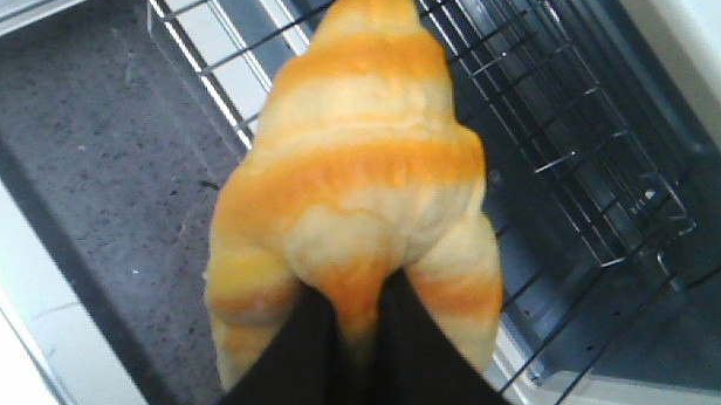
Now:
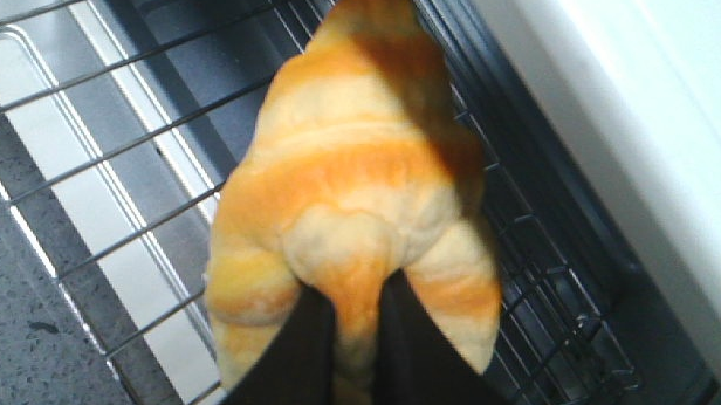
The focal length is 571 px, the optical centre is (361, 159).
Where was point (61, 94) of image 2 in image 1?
[214, 1]
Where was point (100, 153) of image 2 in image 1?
[244, 45]
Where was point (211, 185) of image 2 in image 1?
hidden
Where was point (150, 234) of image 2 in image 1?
hidden
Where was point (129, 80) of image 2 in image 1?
out of view
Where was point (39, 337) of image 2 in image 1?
[207, 192]
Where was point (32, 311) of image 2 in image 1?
[200, 174]
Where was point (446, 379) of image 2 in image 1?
on the gripper
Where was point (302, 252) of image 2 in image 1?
moved
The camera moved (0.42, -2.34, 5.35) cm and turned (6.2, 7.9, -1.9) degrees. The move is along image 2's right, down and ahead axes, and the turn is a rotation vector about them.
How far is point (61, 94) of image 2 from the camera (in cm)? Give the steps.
In image 1: (214, 1)
Lens distortion: small
With the camera's turn undone = (214, 1) rotated by (-6.2, -7.9, 1.9) degrees = (136, 54)
Disparity in x = 136 - 61 = 75 px
Pixels from centre = 136 - 361 = -225 px
Depth = (focal length × move right - pixels from centre × move ahead) / disparity = (571 × 0.42 - (-225) × 5.35) / 75 = (239.82 - (-1203.75)) / 75 = 1443.57 / 75 = 19.2 cm
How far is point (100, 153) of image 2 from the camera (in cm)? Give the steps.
In image 1: (244, 45)
Lens distortion: small
With the camera's turn undone = (244, 45) rotated by (-6.2, -7.9, 1.9) degrees = (165, 100)
Disparity in x = 165 - 100 = 65 px
Pixels from centre = 165 - 361 = -196 px
Depth = (focal length × move right - pixels from centre × move ahead) / disparity = (571 × 0.42 - (-196) × 5.35) / 65 = (239.82 - (-1048.6)) / 65 = 1288.42 / 65 = 19.8 cm
